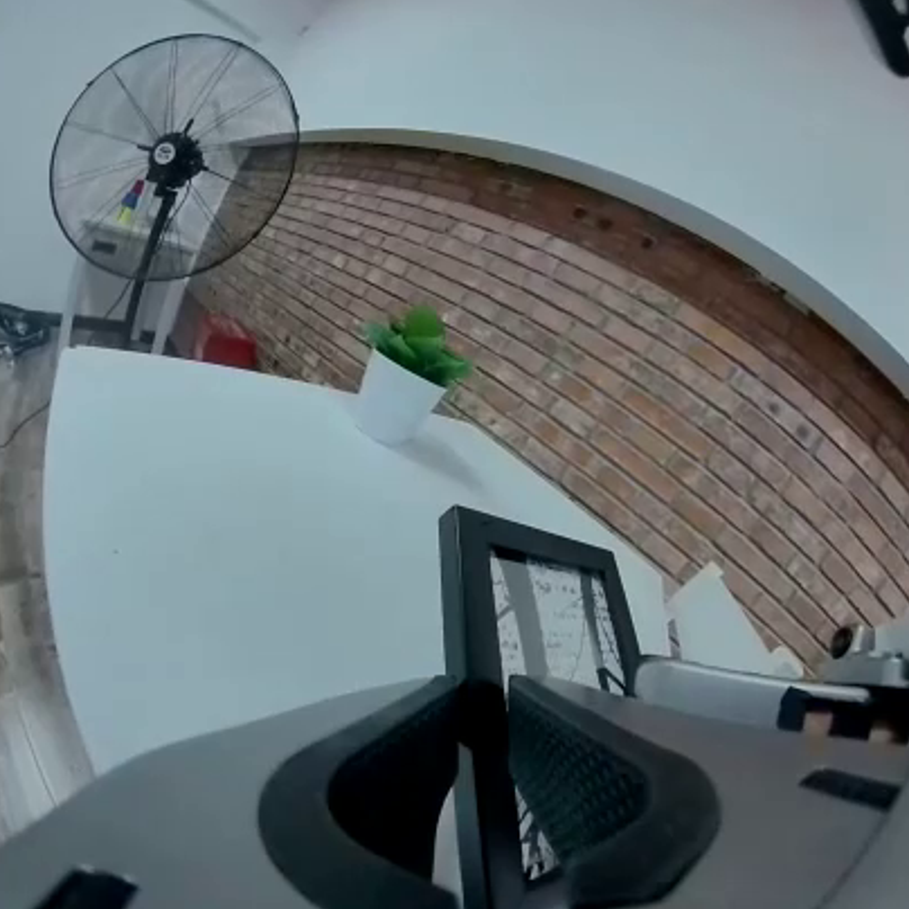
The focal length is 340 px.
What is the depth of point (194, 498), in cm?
18.0
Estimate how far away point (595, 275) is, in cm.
70.5
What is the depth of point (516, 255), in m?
0.775
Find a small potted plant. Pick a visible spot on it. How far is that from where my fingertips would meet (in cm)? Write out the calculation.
Where the fingertips would meet: at (500, 663), depth ~ 11.0 cm
Small potted plant: at (415, 365), depth ~ 38.0 cm
Ahead = object depth - fingertip depth = 38.0 - 11.0 = 27.0 cm
Right of the fingertips ~ -8.1 cm
Down from the fingertips ~ -21.9 cm
Total distance = sqrt(ahead**2 + right**2 + down**2) = sqrt(27.0**2 + (-8.1)**2 + (-21.9)**2) = 35.7 cm
